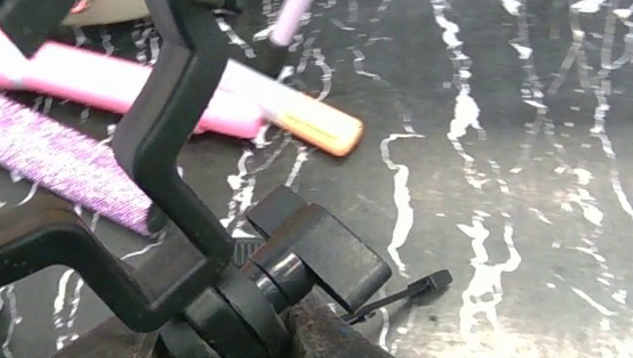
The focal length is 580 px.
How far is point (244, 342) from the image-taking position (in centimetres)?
10.5

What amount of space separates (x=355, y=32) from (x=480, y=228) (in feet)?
0.484

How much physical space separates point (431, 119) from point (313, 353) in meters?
0.267

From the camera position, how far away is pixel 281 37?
1.129 feet

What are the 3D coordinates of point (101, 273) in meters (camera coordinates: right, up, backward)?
(-0.033, -0.015, -0.086)

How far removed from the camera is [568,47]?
0.349m

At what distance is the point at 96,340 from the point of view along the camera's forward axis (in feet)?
0.297

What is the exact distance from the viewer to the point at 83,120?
14.84 inches

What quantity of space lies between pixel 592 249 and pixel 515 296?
0.044 meters

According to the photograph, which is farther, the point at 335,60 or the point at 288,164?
the point at 335,60

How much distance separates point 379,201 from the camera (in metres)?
0.324

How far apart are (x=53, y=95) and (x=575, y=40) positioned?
1.049 feet

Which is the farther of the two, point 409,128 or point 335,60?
point 335,60

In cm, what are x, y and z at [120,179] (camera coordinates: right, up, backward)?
(-11.0, 0.0, -31.3)

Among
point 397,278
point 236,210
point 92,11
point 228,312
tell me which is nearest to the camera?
point 228,312

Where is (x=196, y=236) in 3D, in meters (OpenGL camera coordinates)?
(-0.020, -0.010, -0.095)

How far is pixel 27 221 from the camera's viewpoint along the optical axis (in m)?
0.078

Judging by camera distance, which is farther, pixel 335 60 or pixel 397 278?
pixel 335 60

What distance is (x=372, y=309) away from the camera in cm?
29.5

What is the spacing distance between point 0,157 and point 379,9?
0.256m

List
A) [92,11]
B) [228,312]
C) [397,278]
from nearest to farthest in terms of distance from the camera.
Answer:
[228,312] < [397,278] < [92,11]

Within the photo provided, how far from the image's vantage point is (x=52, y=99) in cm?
38.7

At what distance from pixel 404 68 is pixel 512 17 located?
0.228ft
